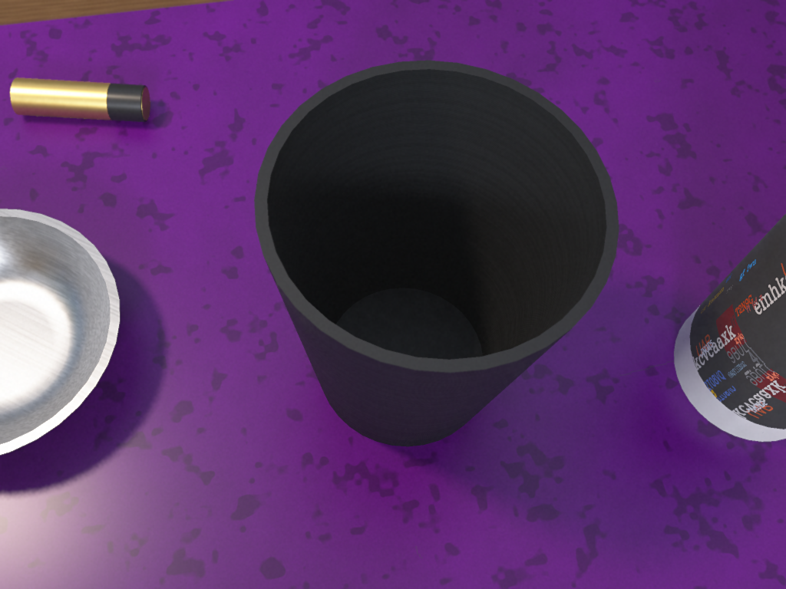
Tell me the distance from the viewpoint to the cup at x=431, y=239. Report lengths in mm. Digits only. 272
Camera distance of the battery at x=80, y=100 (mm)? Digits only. 315
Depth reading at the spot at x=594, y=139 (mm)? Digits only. 338
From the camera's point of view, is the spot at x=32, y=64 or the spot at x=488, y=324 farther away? spot at x=32, y=64
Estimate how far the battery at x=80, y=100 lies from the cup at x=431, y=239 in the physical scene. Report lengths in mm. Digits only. 151
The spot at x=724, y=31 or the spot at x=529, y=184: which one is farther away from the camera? spot at x=724, y=31
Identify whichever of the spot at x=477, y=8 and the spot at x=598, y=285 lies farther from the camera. spot at x=477, y=8
